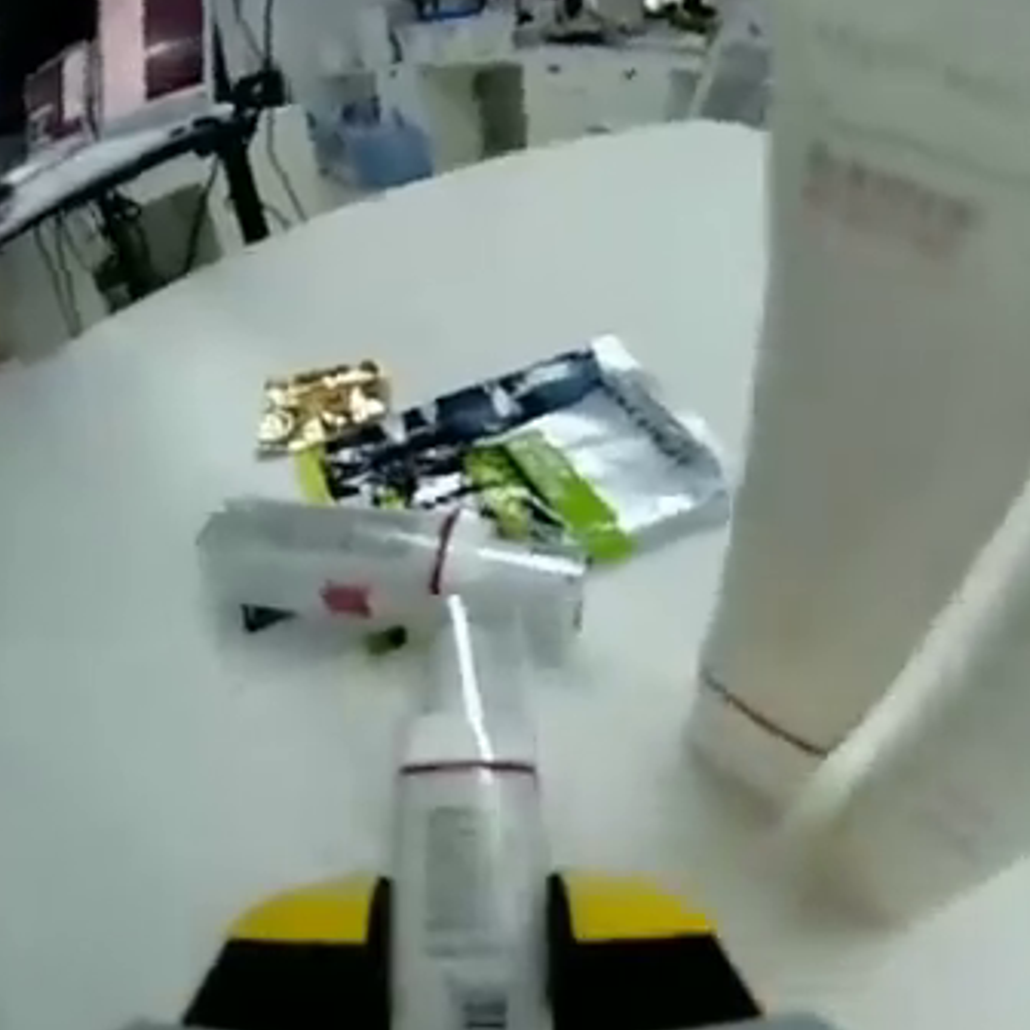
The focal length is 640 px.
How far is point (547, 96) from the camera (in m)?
2.161
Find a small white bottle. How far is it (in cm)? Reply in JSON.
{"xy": [372, 565], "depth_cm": 18.0}
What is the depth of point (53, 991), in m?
0.130
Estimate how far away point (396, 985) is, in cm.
9.0
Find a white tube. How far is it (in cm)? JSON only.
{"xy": [930, 151], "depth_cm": 4.7}
